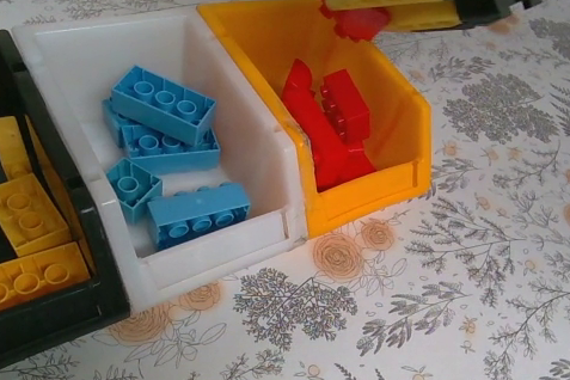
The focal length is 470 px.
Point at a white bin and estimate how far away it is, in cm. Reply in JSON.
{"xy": [75, 61], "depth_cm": 30.1}
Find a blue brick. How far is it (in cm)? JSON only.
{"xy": [145, 97], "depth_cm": 31.3}
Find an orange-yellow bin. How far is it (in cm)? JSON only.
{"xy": [264, 35], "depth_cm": 36.2}
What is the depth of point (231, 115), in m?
0.317
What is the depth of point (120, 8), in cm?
42.7
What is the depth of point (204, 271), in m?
0.277
